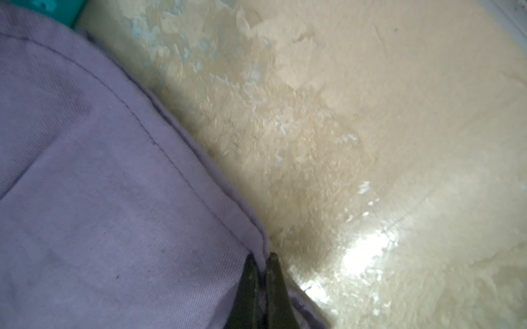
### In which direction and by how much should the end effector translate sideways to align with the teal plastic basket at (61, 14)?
It's 111mm left.

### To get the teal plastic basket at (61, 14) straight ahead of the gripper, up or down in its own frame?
Shift up.

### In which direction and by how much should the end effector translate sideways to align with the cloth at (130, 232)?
It's 73mm left.

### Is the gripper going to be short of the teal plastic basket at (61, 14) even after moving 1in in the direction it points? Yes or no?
yes

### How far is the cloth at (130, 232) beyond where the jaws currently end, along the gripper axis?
13mm.

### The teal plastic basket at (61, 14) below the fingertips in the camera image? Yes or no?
No.

